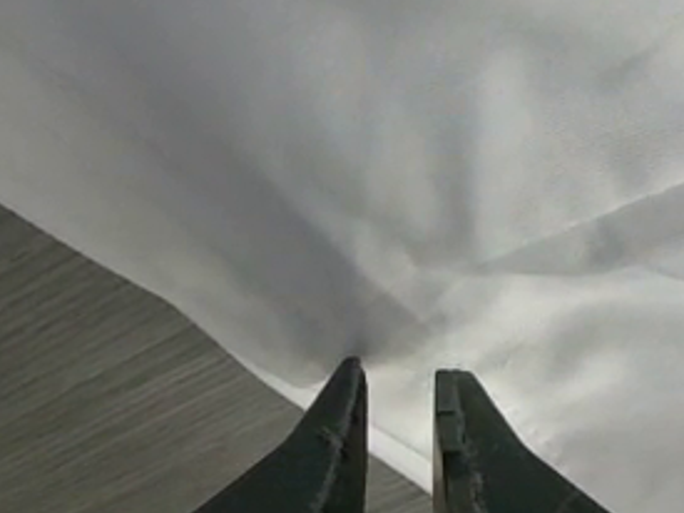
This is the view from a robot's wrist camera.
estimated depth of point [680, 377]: 6.4 inches.
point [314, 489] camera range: 3.7 inches.
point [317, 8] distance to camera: 4.2 inches.
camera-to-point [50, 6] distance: 4.2 inches.
